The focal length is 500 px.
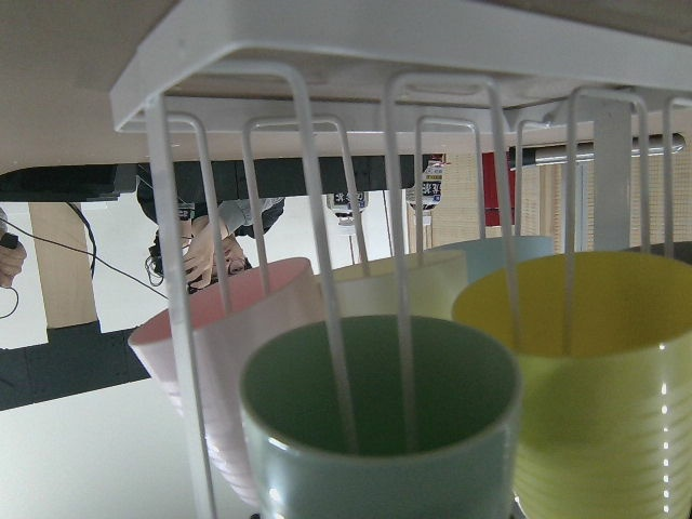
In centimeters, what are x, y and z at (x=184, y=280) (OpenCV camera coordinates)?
(-4.4, 0.5, 13.6)

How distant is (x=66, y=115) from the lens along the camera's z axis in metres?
0.23

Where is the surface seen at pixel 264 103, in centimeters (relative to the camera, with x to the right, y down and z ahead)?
(-3.6, -7.0, 22.1)

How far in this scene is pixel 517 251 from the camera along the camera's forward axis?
0.24 metres

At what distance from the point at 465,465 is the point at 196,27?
0.328 ft

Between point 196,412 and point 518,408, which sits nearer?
point 518,408

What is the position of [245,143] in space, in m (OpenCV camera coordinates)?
(-0.039, -0.046, 0.194)

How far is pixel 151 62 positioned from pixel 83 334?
1098 mm

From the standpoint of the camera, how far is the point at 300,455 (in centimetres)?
10.2

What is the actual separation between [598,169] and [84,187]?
50.7 centimetres

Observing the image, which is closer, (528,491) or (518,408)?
(518,408)

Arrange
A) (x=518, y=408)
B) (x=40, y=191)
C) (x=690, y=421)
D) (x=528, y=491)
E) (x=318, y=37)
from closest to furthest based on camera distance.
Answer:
(x=318, y=37)
(x=518, y=408)
(x=690, y=421)
(x=528, y=491)
(x=40, y=191)

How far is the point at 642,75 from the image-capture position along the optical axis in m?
0.15

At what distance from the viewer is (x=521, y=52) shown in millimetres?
118

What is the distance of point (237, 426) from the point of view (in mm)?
177

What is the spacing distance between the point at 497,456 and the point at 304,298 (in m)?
0.10

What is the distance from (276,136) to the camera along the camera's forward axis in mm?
364

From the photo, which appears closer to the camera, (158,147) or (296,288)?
(158,147)

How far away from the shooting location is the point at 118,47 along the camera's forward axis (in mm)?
131

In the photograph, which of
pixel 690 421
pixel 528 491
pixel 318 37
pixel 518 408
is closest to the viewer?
pixel 318 37

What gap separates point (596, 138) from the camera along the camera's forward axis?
260 mm

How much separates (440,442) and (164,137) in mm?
121

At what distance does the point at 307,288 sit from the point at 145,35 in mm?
100
